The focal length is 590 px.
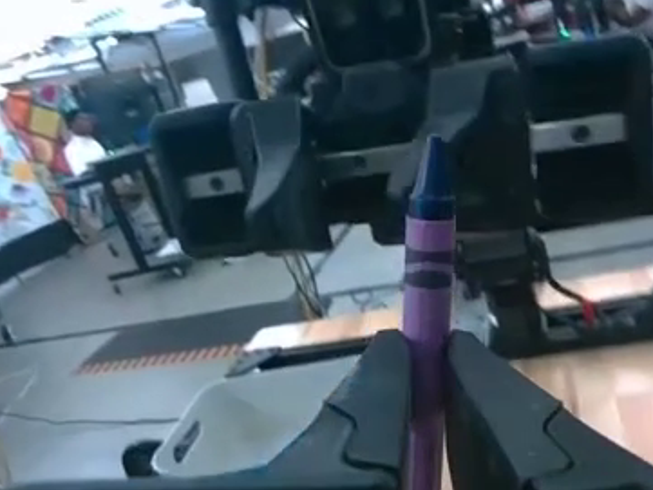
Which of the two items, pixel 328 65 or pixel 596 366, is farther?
pixel 596 366

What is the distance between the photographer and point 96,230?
18.904 feet

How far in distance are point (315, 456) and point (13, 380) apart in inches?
154.31

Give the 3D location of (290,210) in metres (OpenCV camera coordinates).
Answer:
(-0.011, -0.010, 0.182)

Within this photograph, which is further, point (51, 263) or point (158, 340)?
point (51, 263)

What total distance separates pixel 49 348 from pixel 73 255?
2.28 meters

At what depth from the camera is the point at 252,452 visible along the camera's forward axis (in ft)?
2.06

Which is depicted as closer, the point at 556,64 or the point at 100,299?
the point at 556,64

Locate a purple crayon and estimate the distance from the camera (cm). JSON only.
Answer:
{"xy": [424, 270], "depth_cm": 9.7}

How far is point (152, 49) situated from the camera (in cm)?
501.5

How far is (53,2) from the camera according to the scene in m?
4.94

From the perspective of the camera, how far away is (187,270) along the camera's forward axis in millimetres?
4473

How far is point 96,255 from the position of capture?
5.64m

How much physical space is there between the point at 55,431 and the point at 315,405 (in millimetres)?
2554

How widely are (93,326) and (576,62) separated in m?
4.06

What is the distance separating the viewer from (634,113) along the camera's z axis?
0.19 m

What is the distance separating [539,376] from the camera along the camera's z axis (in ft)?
1.94

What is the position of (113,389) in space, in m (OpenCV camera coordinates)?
(-1.049, 0.718, 2.969)
